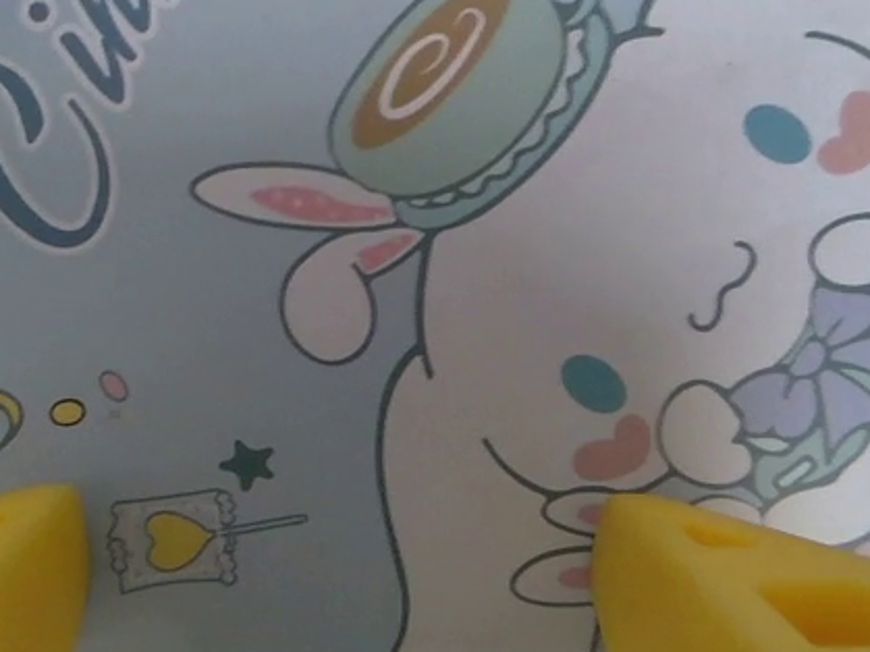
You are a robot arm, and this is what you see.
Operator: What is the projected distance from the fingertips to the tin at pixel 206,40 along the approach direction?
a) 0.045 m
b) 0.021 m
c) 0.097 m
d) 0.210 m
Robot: b
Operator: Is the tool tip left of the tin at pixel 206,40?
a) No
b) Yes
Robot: a
